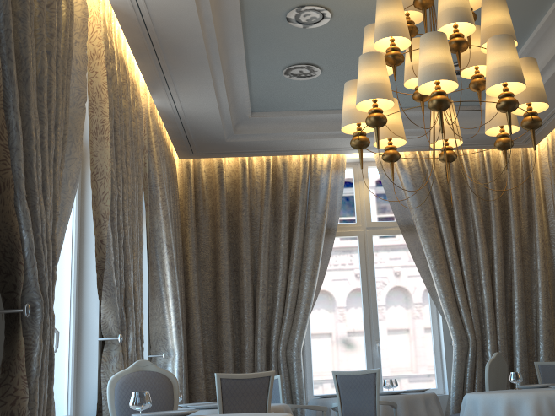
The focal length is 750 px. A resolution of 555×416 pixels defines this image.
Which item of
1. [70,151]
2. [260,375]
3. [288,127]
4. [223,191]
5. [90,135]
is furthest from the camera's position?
[223,191]

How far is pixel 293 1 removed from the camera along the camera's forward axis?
21.9ft

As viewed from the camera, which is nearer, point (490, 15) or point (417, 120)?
point (490, 15)

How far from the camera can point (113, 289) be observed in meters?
6.13

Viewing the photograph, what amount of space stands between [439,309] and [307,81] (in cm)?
367

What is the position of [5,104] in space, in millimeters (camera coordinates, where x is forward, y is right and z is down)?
(3872, -1372, -525)

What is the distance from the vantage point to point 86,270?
6354mm

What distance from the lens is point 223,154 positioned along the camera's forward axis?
10.1 metres

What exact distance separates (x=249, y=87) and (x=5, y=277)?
503 cm

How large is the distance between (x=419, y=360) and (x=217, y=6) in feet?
38.2

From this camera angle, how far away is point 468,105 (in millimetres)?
9324

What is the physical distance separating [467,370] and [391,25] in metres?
5.81

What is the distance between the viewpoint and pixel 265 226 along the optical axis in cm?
1000

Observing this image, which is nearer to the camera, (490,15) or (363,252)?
(490,15)

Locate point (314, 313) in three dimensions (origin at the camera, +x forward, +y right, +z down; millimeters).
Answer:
(16613, 819, 2341)

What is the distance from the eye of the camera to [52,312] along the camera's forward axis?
4260 mm

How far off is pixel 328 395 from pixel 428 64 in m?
4.77

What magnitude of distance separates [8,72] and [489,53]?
114 inches

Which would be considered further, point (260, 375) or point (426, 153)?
point (426, 153)

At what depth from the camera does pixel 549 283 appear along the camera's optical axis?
33.0ft

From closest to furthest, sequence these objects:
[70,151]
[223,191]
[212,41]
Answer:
[70,151] → [212,41] → [223,191]

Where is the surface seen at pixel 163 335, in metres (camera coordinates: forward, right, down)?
(8.60, -1.29, 1.45)

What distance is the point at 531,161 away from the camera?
1027 cm
